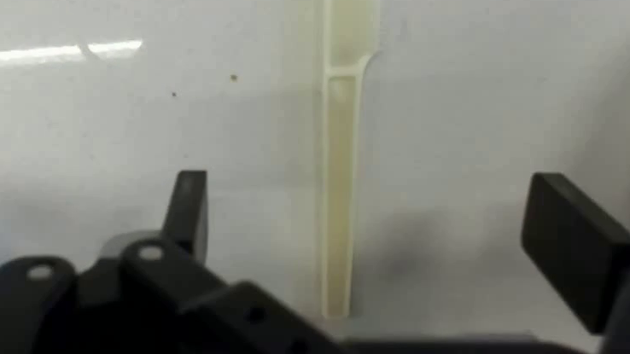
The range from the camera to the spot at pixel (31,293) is four inches.
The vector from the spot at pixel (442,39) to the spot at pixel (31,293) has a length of five inches.
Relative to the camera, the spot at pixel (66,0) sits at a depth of six inches.
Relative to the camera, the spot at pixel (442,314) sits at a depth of nine inches.
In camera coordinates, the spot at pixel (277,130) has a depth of seven inches.
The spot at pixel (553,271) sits six inches from the camera.
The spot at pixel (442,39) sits seven inches from the camera.
